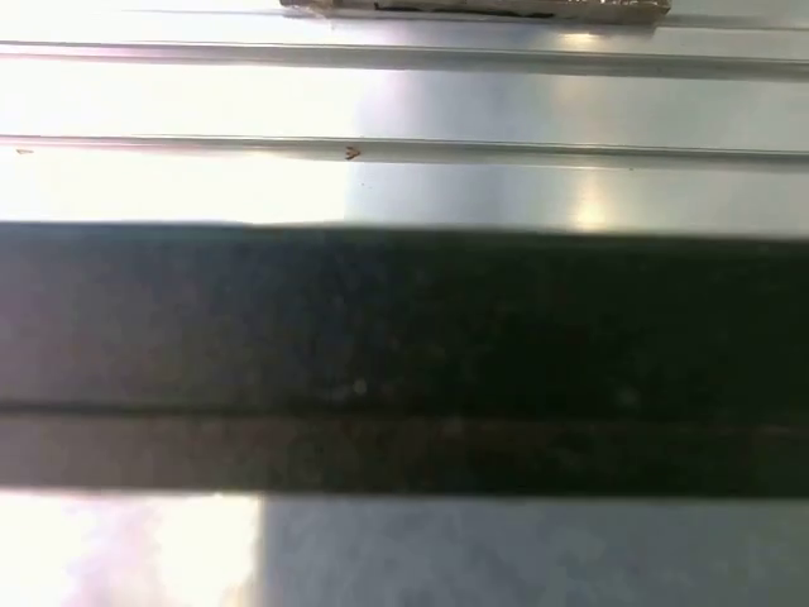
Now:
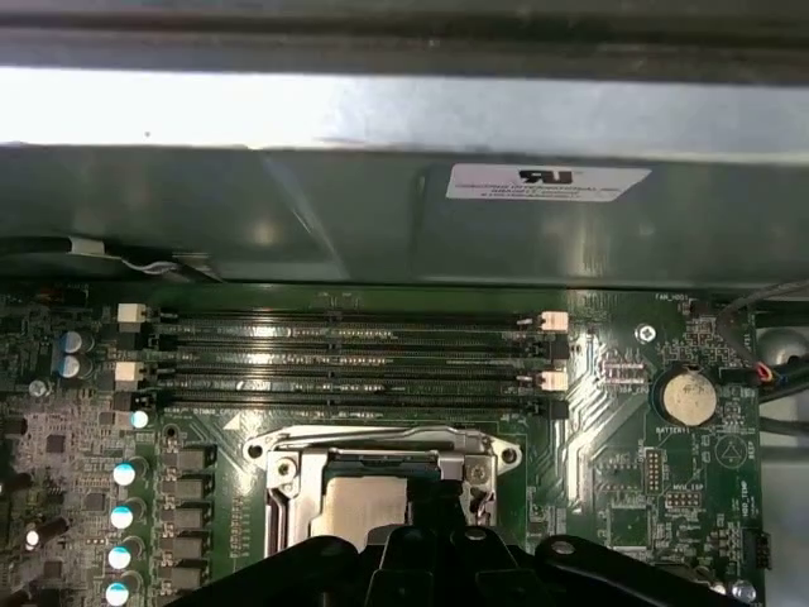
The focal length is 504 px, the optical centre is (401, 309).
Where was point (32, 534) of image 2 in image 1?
out of view
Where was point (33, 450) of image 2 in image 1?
out of view
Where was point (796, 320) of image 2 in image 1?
out of view
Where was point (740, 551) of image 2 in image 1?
out of view
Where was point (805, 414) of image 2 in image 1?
out of view
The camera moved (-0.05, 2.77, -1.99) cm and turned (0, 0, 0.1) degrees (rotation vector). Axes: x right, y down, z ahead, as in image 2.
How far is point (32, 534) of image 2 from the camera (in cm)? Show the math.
In image 1: out of view, so can't triangulate
Estimated depth ≈ 17.0 cm
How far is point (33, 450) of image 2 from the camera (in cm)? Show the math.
In image 1: out of view, so can't triangulate
Estimated depth ≈ 18.4 cm
